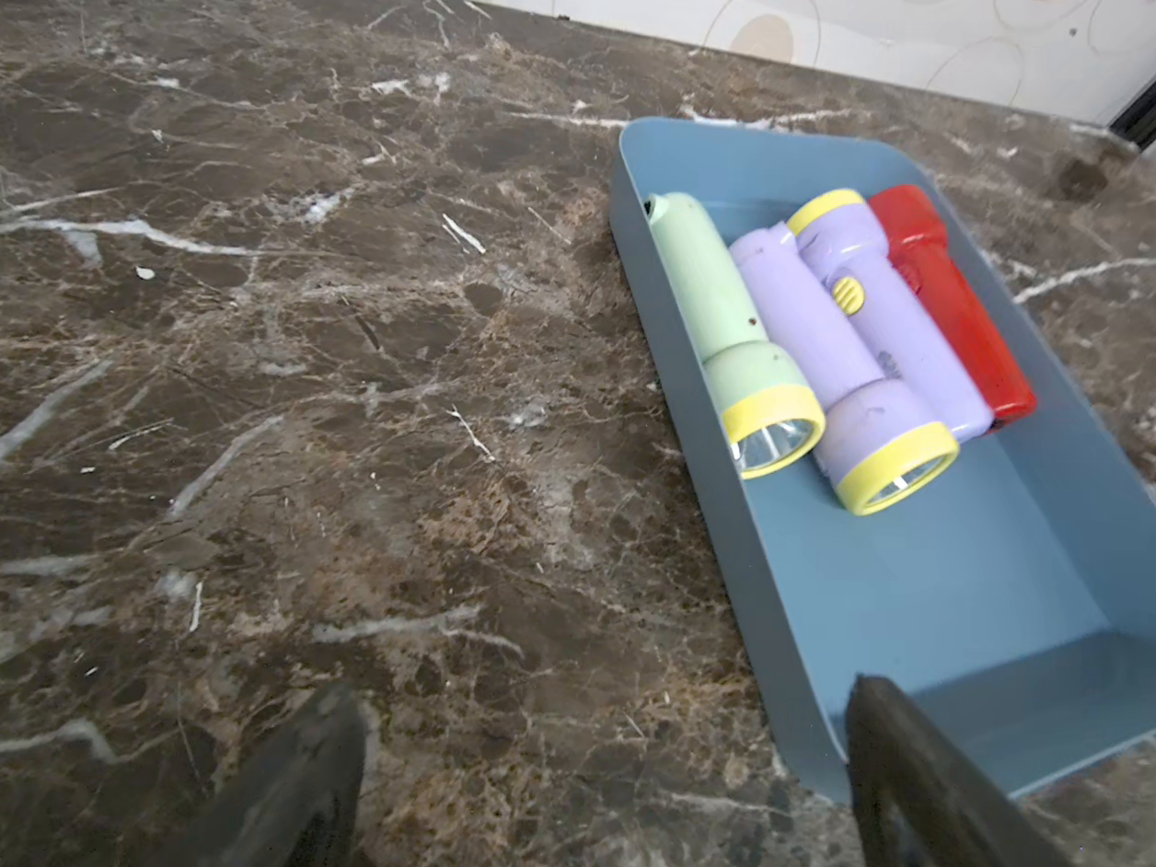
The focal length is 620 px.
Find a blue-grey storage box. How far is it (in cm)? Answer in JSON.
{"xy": [1024, 594], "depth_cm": 25.6}
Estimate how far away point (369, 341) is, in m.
0.23
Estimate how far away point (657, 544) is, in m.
0.22
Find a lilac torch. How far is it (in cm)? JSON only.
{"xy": [840, 234], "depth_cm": 28.8}
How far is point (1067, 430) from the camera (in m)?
0.28
